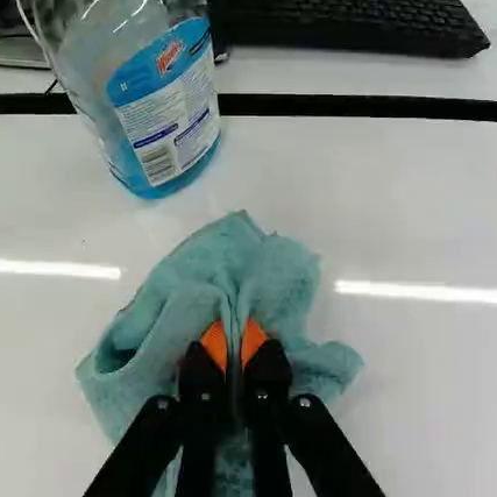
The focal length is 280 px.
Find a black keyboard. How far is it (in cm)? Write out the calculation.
Pixel: (349, 20)
Edge pixels: (220, 26), (478, 26)
Size in the image = 478 − 220 = 258 px
Physical size ≈ 29.6 cm
Distance = focal length × physical size ÷ size in the image = 280 × 29.6 ÷ 258 = 32.1 cm
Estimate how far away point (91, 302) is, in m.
0.231
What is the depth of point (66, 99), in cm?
31.0
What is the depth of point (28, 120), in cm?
30.2
